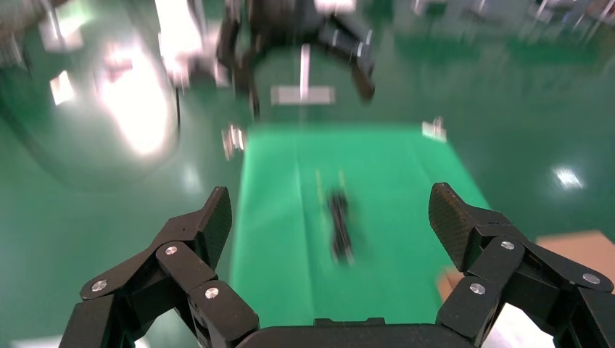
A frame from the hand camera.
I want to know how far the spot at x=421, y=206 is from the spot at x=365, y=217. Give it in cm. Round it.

My estimate is 16 centimetres.

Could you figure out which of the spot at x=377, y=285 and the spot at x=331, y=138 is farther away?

The spot at x=331, y=138, by depth.

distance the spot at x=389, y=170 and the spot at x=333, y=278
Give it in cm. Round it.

About 39 centimetres.

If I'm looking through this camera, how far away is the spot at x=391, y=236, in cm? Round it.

It's roughly 73 centimetres from the lens.

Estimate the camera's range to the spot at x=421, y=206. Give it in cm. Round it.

Approximately 81 centimetres.

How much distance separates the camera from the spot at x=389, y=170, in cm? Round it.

Depth: 91 centimetres.

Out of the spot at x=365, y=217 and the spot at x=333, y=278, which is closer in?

I'd say the spot at x=333, y=278.

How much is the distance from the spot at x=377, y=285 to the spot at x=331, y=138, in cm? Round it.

Approximately 51 centimetres.

